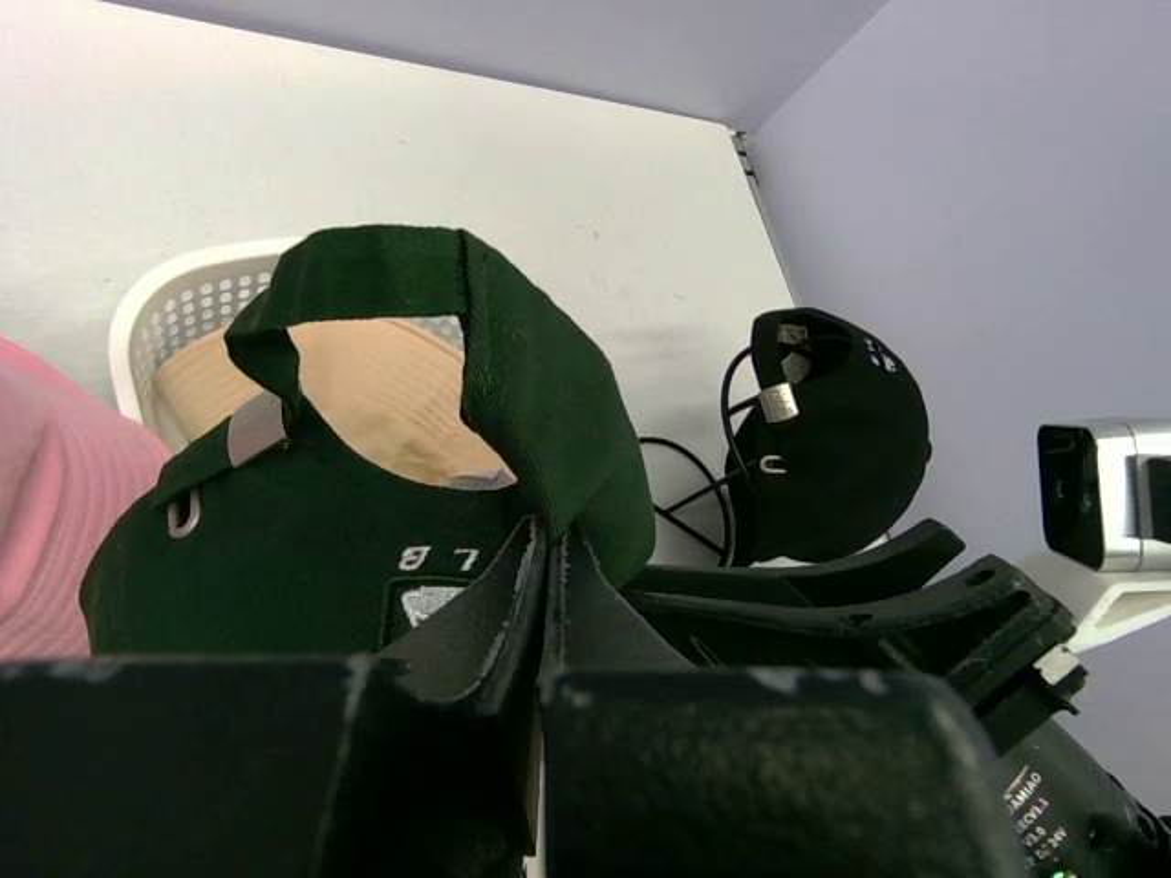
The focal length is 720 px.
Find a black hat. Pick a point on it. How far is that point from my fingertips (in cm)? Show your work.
Where the fingertips would meet: pixel (557, 530), depth ≈ 14.9 cm
Black hat: pixel (831, 447), depth ≈ 42.5 cm
Forward = object depth - fingertip depth = 42.5 - 14.9 = 27.6 cm
Right of the fingertips ≈ 15.3 cm
Down from the fingertips ≈ -1.7 cm
Total distance = √(forward² + right² + down²) = √(27.6² + 15.3² + (-1.7)²) = 31.6 cm
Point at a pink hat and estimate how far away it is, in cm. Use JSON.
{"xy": [79, 461], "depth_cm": 29.7}
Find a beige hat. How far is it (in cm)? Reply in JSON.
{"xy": [385, 379], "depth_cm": 43.3}
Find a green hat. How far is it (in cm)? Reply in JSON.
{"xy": [269, 540], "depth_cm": 17.2}
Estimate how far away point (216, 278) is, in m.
0.425
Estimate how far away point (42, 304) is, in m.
0.439
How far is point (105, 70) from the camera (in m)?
0.509
